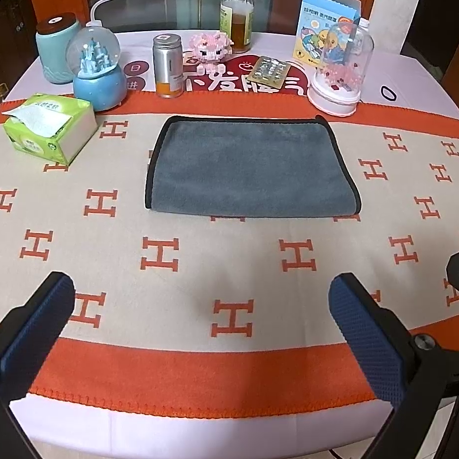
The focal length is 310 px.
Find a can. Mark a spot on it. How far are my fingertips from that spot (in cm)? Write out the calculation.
Where the fingertips would meet: pixel (198, 268), depth ≈ 13.1 cm
Can: pixel (168, 66), depth ≈ 50.0 cm
Forward = object depth − fingertip depth = 50.0 − 13.1 = 36.9 cm
Right of the fingertips ≈ -5.2 cm
Down from the fingertips ≈ -24.8 cm
Distance = √(forward² + right² + down²) = √(36.9² + (-5.2)² + (-24.8)²) = 44.8 cm
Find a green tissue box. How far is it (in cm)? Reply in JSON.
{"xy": [50, 134], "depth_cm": 40.8}
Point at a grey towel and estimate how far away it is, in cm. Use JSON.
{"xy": [250, 167], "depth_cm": 43.8}
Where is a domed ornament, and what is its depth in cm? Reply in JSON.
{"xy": [339, 72], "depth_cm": 47.8}
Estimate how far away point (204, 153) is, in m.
0.45
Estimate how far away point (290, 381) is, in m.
0.28
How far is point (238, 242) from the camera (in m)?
0.38
